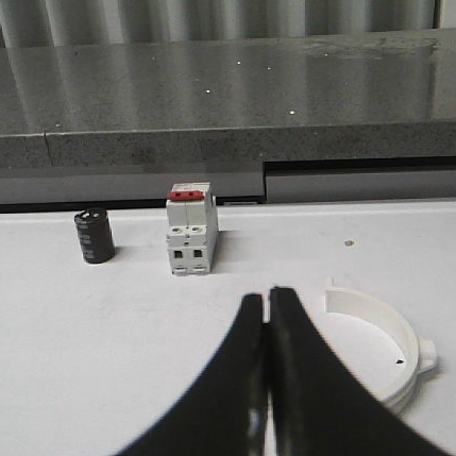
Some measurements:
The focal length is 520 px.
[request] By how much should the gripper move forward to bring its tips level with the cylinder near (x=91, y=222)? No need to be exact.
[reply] about 0.34 m
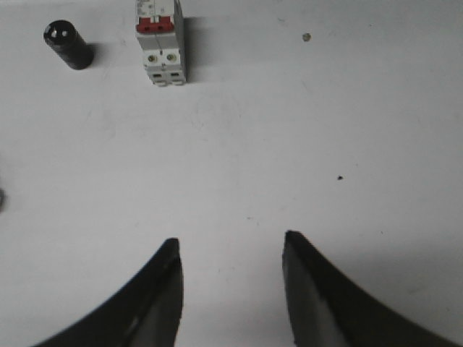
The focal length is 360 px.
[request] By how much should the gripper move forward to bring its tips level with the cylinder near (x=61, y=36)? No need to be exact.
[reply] about 0.26 m
